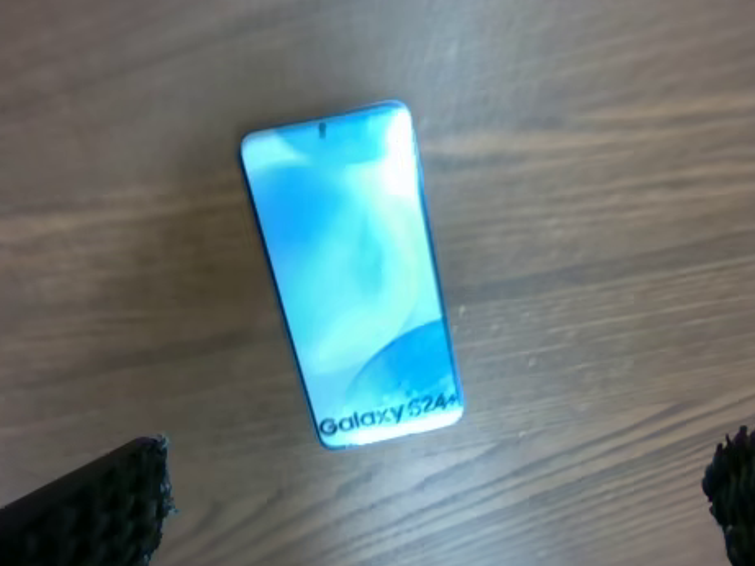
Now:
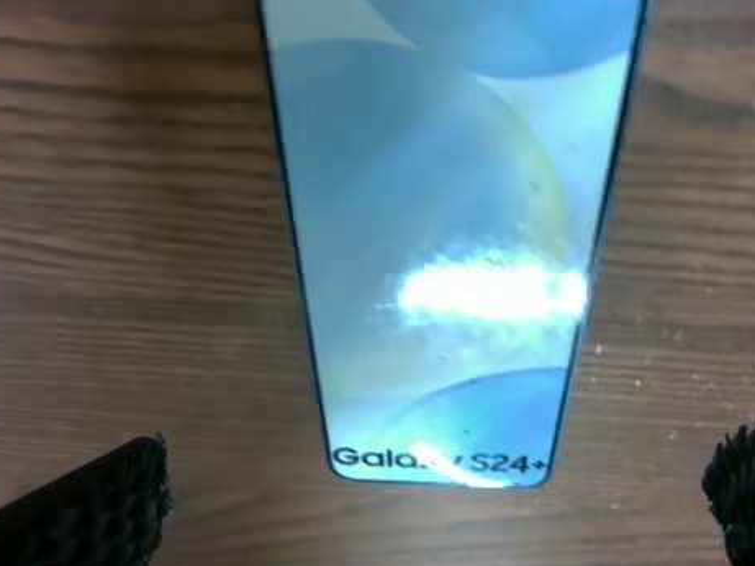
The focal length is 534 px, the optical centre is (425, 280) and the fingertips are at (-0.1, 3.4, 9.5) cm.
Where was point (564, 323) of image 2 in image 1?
[430, 290]
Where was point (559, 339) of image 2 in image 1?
[431, 299]
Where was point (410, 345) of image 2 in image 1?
[349, 325]
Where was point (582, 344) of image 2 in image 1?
[448, 306]
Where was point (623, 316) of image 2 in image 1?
[467, 285]
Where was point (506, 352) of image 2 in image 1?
[405, 318]
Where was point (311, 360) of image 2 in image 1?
[293, 354]
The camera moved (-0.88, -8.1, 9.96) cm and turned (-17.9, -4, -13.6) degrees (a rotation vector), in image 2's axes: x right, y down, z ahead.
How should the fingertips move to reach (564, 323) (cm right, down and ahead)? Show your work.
Same point in image 1: (430, 290)
Lens distortion: small
Corrected for the turn = (430, 290) rotated by (17.9, 4, 13.6) degrees = (486, 125)
Disparity in y = 125 - 323 = -198 px
Pixels from centre = 125 - 280 = -155 px
Depth = (focal length · move down - pixels from centre · move ahead) / disparity = (534 · (-8.1) - (-155) · 9.96) / (-198) = (-4325.4 - (-1543.8)) / (-198) = -2781.6 / (-198) = 14.0 cm
Right of the camera = (x - centre x) · depth / focal length = (564 - 425) · 14.0 / 534 = 3.6 cm
Down from the camera = (y - centre y) · depth / focal length = (323 - 280) · 14.0 / 534 = 1.1 cm
From the fingertips = (right, down, depth) - fingertips = (3.6, 1.1, 14.0) - (-0.1, 3.4, 9.5) = (3.7, -2.3, 4.5) cm
If I closed now, would that point be between the fingertips? no
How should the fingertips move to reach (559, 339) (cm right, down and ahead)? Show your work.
Same point in image 1: (431, 299)
Lens distortion: small
Corrected for the turn = (431, 299) rotated by (17.9, 4, 13.6) degrees = (485, 135)
Disparity in y = 135 - 339 = -204 px
Pixels from centre = 135 - 280 = -145 px
Depth = (focal length · move down - pixels from centre · move ahead) / disparity = (534 · (-8.1) - (-145) · 9.96) / (-204) = (-4325.4 - (-1444.2)) / (-204) = -2881.2 / (-204) = 14.1 cm
Right of the camera = (x - centre x) · depth / focal length = (559 - 425) · 14.1 / 534 = 3.5 cm
Down from the camera = (y - centre y) · depth / focal length = (339 - 280) · 14.1 / 534 = 1.6 cm
From the fingertips = (right, down, depth) - fingertips = (3.5, 1.6, 14.1) - (-0.1, 3.4, 9.5) = (3.6, -1.8, 4.6) cm
If I closed now, would that point be between the fingertips? no
